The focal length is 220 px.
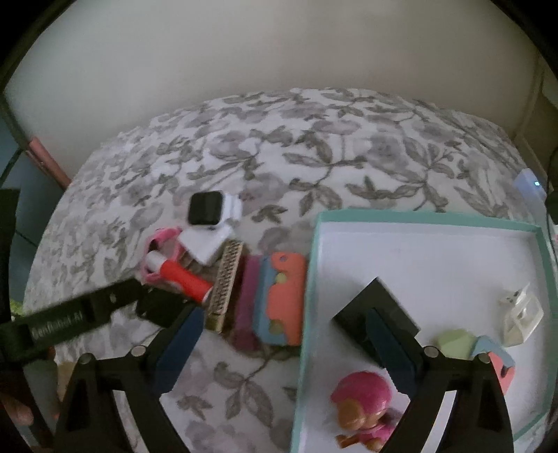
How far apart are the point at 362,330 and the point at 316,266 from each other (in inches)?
2.22

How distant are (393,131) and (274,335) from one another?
0.289 metres

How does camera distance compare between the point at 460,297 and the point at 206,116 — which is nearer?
the point at 460,297

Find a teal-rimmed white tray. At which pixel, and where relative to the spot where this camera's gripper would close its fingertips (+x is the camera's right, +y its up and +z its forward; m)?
[314,272], offset (0.021, 0.018, 0.020)

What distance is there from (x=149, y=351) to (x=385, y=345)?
0.102m

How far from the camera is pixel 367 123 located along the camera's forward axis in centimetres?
25.1

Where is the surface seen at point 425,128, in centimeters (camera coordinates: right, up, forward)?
(21.5, 17.7, 23.4)

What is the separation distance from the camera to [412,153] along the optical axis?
211 mm

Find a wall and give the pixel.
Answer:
[279,52]

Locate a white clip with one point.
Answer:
(521,314)

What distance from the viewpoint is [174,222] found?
230 mm

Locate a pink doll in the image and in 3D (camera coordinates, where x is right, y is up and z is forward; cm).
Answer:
(363, 401), at (4.6, -9.0, 9.4)

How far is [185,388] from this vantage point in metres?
0.144

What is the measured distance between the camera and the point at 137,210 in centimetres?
25.8

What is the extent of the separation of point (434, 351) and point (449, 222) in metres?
0.135

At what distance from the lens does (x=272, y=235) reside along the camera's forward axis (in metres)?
0.197

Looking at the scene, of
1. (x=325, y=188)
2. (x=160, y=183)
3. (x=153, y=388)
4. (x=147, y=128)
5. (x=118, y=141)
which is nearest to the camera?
(x=153, y=388)

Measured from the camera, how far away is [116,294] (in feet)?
0.344

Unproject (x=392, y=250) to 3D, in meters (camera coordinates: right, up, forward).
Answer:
(0.093, -0.004, 0.166)

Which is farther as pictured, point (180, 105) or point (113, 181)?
point (180, 105)

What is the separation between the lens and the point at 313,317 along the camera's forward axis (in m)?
0.152

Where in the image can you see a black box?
(378, 303)
